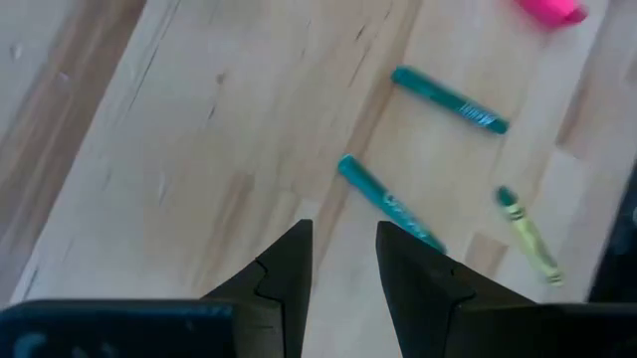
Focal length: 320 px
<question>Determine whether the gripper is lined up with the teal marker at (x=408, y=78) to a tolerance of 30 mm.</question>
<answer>No.</answer>
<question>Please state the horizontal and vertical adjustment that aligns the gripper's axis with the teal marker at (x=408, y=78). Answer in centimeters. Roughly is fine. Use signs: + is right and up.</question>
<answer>[3, 5]</answer>
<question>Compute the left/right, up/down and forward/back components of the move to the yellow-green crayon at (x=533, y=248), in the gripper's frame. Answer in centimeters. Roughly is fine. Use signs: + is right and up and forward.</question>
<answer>[13, -6, 9]</answer>
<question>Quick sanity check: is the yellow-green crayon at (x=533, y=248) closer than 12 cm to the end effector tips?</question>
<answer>No.</answer>
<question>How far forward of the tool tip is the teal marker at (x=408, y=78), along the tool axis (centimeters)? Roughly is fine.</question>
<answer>6</answer>
